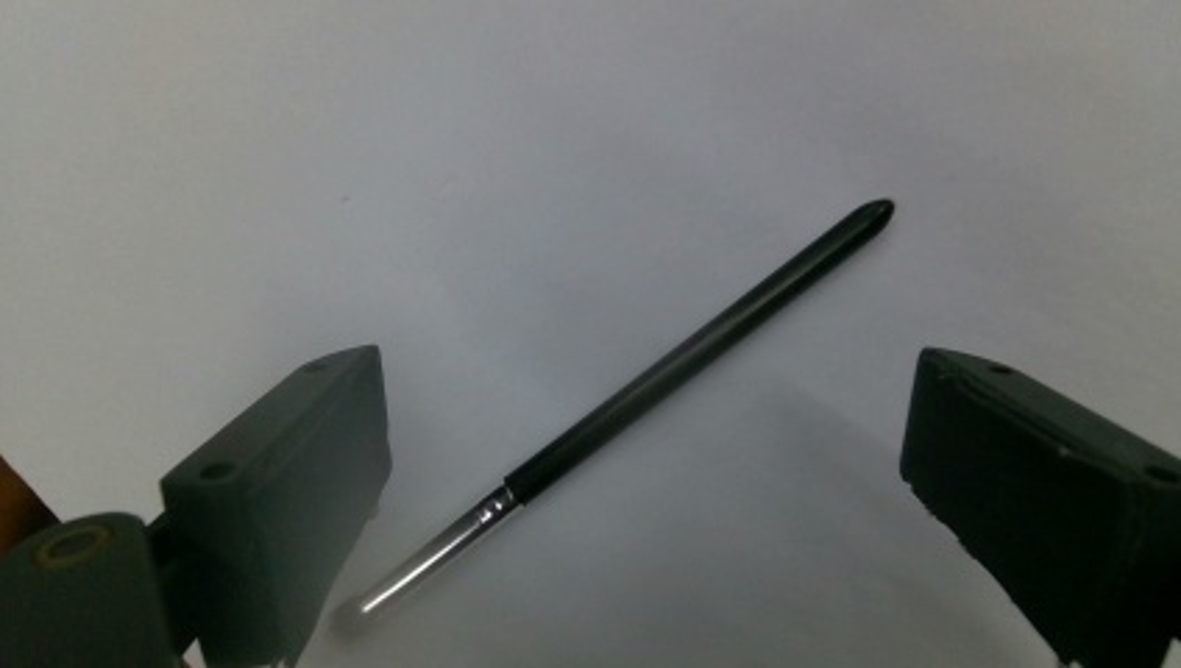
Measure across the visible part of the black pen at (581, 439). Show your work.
True size ≈ 15.2 cm
Edge pixels: (352, 616), (891, 203)
Apparent size = √((891 - 352)² + (616 - 203)²) = 679 px
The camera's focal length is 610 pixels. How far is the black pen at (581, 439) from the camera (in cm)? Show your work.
Depth = focal length × true size / apparent size = 610 × 15.2 / 679 = 13.7 cm
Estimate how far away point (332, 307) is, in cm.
14.8
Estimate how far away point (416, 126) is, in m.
0.152
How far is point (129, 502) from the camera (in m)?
0.146
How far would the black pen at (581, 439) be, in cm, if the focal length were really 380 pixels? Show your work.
Depth = focal length × true size / apparent size = 380 × 15.2 / 679 = 8.5 cm
